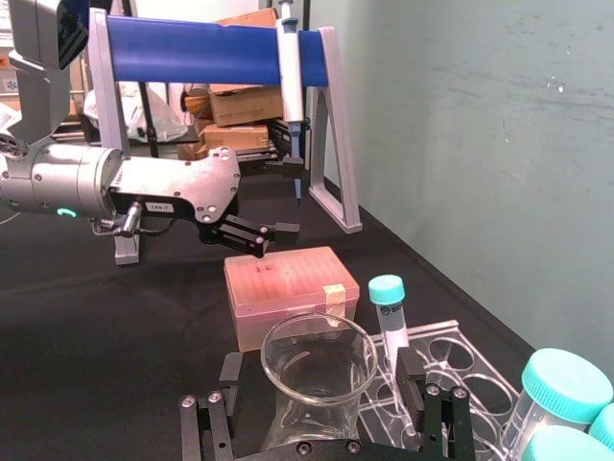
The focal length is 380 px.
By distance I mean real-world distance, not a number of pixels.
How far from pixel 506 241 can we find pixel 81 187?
2.658 ft

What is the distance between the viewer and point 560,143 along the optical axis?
0.674 m

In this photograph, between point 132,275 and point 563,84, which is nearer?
point 132,275

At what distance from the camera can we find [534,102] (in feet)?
2.325

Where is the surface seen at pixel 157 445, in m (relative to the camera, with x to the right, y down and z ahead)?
(-0.103, 0.150, 0.262)

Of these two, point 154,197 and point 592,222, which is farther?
point 592,222

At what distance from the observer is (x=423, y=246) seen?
3.614 ft

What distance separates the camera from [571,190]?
0.667 m

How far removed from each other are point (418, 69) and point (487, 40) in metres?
0.234

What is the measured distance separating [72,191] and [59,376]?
0.509 feet

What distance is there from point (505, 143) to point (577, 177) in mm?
167

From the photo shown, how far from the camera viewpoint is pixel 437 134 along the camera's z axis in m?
0.973

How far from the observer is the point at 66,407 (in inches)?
11.21

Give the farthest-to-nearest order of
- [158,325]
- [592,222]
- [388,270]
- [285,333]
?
[592,222], [388,270], [158,325], [285,333]

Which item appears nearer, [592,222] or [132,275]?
[132,275]

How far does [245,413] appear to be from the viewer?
288mm

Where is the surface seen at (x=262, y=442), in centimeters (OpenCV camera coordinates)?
(-3.1, 15.0, 26.8)

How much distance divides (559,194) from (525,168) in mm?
88

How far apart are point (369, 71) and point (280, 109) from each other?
0.645 m

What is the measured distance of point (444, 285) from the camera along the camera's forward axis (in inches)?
17.87

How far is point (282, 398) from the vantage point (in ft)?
0.447

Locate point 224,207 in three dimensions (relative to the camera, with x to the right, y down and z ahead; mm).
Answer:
(-59, -17, 279)

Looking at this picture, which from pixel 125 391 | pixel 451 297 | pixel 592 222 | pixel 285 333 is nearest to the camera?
pixel 285 333
